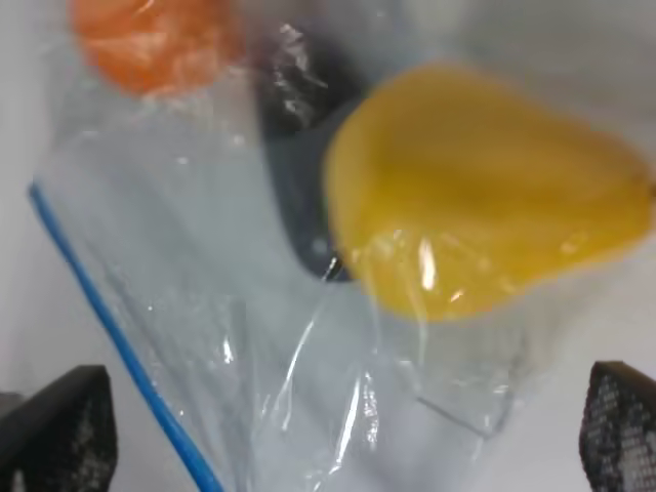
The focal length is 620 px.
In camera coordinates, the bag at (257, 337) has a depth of 31.3 cm.
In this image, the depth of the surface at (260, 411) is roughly 31.1 cm.
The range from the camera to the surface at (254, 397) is 31.4 cm.
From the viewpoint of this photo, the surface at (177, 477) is 35.8 cm away.
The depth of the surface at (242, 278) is 32.0 cm.
